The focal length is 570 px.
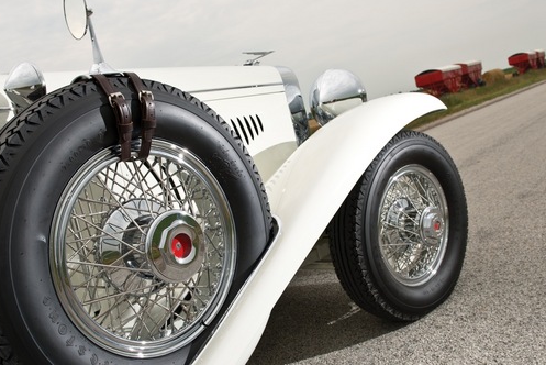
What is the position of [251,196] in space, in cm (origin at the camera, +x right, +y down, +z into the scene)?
(-8, 5, 217)

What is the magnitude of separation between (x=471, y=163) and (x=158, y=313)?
6.01 m

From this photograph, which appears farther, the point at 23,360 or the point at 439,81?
the point at 439,81

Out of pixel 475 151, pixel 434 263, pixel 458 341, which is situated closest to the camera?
pixel 458 341

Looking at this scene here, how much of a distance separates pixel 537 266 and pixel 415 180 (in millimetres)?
893

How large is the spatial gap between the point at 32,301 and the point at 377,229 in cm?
158

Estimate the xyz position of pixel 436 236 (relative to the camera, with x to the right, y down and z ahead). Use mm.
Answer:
(848, 282, 2945)

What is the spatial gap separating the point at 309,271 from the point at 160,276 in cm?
224

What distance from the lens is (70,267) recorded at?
1838 mm

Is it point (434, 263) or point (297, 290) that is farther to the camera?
point (297, 290)

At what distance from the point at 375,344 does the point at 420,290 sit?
0.36 m

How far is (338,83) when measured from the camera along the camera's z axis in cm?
359

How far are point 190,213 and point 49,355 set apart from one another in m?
0.68

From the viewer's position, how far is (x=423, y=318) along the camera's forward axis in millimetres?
2817

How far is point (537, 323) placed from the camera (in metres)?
2.50

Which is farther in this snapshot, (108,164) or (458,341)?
(458,341)

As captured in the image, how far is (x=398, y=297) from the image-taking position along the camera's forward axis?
265 centimetres

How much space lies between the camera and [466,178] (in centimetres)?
634

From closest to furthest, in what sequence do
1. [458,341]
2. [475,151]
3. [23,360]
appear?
[23,360], [458,341], [475,151]

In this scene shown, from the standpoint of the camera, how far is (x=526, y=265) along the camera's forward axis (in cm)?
324

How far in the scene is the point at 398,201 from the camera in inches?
113

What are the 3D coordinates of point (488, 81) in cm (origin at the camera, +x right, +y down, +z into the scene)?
(1553, -723, 4154)

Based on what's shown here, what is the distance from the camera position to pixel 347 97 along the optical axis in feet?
11.8
